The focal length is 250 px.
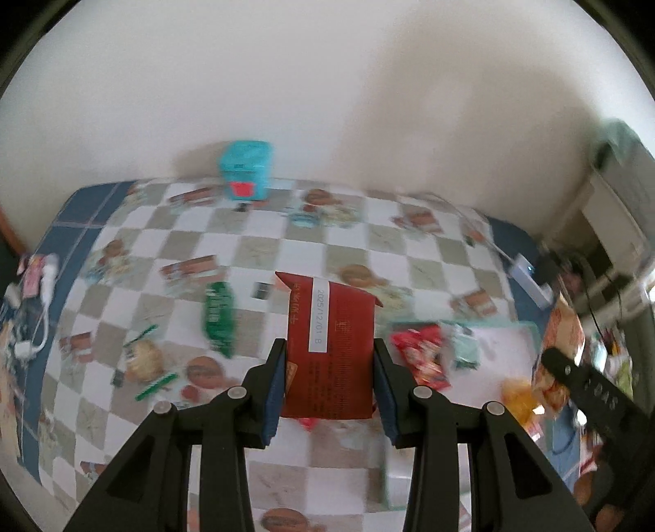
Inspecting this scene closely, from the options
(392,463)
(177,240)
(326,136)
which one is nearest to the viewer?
(392,463)

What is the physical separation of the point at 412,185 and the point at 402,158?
0.066m

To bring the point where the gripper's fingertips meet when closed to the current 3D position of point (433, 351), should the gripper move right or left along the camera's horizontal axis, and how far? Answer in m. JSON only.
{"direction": "right", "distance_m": 0.122}

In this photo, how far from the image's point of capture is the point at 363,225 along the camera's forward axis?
0.414m

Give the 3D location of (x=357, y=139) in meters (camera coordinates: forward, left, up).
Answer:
(0.386, -0.055, 0.247)

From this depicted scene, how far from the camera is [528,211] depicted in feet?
1.521

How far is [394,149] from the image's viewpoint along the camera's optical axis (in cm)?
39.5

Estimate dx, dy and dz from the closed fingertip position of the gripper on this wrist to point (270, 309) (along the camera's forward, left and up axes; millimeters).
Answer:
(183, 71, -1)

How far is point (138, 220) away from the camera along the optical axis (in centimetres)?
36.7

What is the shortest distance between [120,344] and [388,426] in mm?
353

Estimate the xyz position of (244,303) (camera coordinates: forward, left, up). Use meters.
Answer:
(0.314, 0.107, -0.028)

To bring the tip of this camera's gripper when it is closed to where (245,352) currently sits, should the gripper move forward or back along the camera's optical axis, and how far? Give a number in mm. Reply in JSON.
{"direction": "forward", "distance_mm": 149}

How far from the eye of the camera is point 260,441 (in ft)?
0.210

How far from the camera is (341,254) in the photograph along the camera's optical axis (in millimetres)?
375

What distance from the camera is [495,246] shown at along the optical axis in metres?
0.425

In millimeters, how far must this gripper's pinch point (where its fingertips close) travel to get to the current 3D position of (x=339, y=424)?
172

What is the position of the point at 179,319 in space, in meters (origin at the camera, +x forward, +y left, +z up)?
(0.288, 0.193, -0.050)

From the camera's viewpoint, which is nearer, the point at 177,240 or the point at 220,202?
the point at 177,240

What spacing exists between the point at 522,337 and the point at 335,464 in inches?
14.17

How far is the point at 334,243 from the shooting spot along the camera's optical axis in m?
0.385

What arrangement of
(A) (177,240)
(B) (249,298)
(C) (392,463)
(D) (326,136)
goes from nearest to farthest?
(C) (392,463) → (B) (249,298) → (A) (177,240) → (D) (326,136)

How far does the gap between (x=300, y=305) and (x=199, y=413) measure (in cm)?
6.3

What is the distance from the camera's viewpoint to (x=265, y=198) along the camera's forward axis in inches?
16.73

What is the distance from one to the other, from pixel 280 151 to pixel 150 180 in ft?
1.016

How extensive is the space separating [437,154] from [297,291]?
1.410 feet

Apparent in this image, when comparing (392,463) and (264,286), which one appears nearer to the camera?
(392,463)
